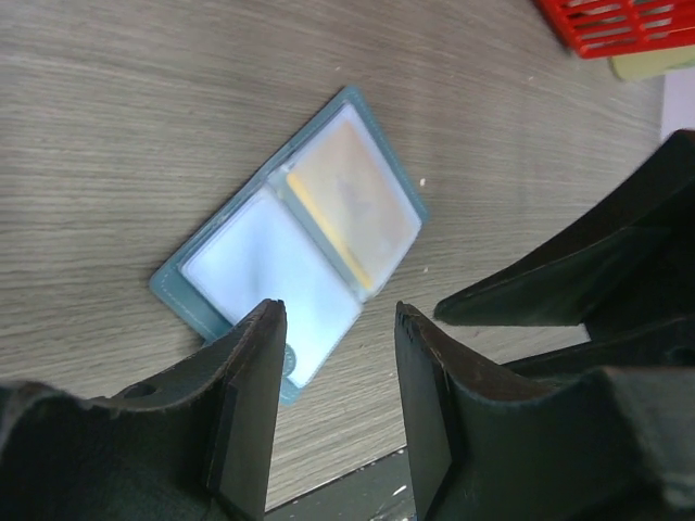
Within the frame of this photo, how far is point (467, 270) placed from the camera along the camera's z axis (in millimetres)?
337

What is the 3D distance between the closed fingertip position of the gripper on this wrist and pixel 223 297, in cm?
7.4

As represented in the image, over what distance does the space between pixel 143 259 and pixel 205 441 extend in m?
0.144

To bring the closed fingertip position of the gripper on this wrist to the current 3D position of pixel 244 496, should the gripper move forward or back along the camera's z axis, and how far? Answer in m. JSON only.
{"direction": "back", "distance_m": 0.062}

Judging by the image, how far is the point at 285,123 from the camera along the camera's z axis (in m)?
0.225

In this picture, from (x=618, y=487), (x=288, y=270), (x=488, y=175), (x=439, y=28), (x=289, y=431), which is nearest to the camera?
(x=618, y=487)

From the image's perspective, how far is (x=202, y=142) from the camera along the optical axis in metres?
0.199

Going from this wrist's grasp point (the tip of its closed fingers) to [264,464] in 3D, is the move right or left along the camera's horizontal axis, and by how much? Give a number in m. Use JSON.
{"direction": "left", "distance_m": 0.018}

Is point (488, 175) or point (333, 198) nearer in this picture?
point (333, 198)

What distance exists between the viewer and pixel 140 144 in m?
0.182

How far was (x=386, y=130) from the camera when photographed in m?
0.270

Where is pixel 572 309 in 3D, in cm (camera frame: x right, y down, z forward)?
(10.4, 2.2, 19.7)

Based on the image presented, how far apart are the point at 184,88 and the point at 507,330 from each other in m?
0.321

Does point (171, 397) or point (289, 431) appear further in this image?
point (289, 431)

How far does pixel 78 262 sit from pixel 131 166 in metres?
0.045

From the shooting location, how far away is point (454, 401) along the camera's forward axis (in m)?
0.070

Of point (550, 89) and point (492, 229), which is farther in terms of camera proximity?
point (550, 89)

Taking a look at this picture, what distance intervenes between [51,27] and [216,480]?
0.179 meters

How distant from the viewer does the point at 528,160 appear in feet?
1.253

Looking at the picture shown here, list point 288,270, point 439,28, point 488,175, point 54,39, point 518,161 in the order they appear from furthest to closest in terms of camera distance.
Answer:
point 518,161 > point 488,175 > point 439,28 > point 288,270 > point 54,39

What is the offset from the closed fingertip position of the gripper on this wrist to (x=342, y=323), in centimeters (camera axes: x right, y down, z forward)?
(0.0, 1.7, 9.6)

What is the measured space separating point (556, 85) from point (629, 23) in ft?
0.231

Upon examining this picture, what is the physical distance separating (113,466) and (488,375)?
6.4 cm

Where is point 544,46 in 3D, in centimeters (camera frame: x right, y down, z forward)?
(17.9, -19.8, 38.5)

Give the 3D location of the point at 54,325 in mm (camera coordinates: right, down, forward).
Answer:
(-117, 25, 167)

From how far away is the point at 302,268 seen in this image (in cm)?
22.7

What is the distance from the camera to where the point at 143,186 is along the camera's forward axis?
0.184m
